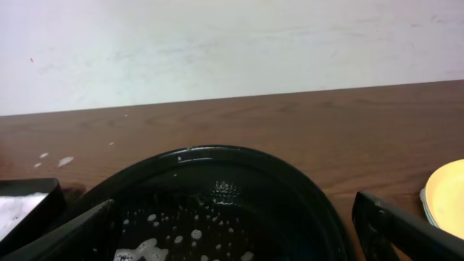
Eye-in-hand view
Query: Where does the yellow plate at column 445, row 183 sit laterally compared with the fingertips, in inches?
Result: 10.3 inches to the right, approximately.
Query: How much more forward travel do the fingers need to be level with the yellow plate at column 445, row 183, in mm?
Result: 160 millimeters from the fingertips.
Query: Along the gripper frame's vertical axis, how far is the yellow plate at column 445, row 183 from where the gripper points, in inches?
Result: Move the gripper 4.2 inches down.
